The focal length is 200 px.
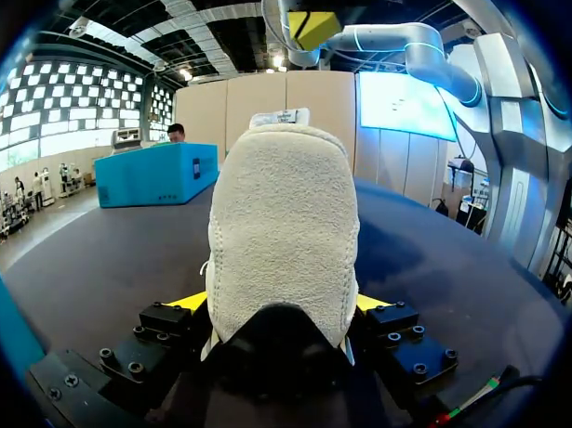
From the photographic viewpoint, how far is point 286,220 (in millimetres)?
79

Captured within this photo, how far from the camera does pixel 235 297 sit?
0.245 feet

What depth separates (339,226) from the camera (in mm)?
81

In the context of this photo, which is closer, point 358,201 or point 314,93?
point 358,201

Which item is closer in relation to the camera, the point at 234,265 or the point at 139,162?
the point at 234,265

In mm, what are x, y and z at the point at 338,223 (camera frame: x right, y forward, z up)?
(22, 81, -4)

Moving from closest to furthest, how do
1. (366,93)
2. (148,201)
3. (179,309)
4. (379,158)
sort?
(179,309)
(148,201)
(366,93)
(379,158)

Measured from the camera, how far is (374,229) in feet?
0.994

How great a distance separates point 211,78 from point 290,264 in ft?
22.504

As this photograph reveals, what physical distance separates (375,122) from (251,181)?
210.2cm

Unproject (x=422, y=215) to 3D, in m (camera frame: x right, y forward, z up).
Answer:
(0.323, 0.384, -0.002)

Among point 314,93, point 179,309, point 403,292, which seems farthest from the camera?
point 314,93

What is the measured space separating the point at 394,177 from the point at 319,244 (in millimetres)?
2642

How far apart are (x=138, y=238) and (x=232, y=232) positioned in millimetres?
259

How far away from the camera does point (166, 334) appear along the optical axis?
5.9 centimetres

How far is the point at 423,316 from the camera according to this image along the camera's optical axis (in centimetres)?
12.0

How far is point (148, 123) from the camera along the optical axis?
4.468m

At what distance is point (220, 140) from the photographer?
2272 millimetres

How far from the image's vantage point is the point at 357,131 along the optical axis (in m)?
2.038

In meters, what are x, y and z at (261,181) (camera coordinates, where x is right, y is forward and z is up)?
(-0.010, 0.080, 0.013)

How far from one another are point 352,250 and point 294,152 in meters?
0.049

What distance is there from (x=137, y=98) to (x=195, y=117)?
4.527 meters

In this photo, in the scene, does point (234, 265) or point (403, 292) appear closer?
point (234, 265)
